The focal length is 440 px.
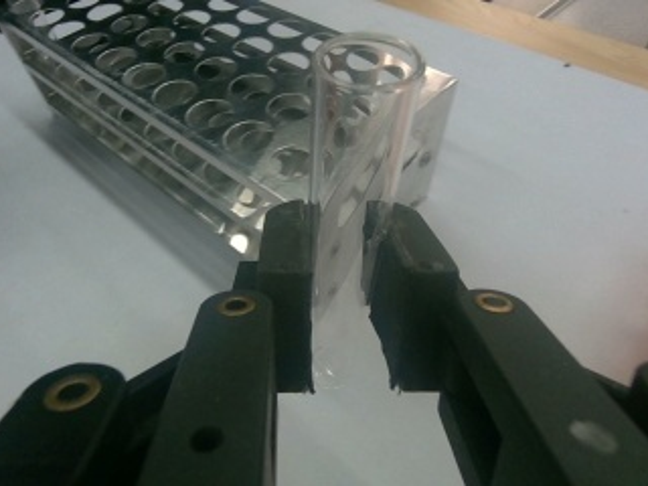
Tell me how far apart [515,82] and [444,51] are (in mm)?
61

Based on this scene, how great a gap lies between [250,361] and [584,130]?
0.29m

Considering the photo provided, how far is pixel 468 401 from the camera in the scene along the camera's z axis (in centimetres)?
7.3

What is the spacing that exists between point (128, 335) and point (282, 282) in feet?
0.49

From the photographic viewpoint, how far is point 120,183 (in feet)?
0.85

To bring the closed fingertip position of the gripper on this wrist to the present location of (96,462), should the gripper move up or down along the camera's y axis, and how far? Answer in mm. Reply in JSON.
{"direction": "down", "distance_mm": 19}

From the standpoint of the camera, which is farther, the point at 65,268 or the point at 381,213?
the point at 65,268

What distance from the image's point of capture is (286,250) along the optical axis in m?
0.08

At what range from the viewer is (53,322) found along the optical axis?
20.1 cm

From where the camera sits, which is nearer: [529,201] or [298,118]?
[298,118]

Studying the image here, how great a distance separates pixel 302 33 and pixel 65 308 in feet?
0.58

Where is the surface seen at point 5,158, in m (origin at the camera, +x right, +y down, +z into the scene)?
(-0.204, -0.054, 0.272)

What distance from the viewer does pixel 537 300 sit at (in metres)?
0.21

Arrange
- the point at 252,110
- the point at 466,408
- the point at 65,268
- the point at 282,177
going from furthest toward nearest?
the point at 65,268, the point at 252,110, the point at 282,177, the point at 466,408

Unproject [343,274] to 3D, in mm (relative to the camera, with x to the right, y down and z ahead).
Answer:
(4, 6, 91)

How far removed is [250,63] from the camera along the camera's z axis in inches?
7.80

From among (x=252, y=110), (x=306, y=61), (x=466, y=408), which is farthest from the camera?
(x=306, y=61)

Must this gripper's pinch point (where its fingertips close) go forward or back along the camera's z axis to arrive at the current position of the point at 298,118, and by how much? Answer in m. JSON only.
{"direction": "forward", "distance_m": 0.061}

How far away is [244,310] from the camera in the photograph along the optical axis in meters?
0.07

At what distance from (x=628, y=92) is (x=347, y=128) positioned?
318mm

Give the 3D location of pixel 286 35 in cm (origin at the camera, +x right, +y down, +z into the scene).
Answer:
(-1.9, -10.2, 21.5)

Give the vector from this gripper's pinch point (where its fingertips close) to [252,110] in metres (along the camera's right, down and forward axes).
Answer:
(-0.034, -0.060, 0.064)

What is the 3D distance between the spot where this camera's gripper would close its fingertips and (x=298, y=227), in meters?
0.03

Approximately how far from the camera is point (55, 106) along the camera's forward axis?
0.28m

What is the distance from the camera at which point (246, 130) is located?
0.561 ft

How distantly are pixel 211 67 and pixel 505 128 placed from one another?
187 mm
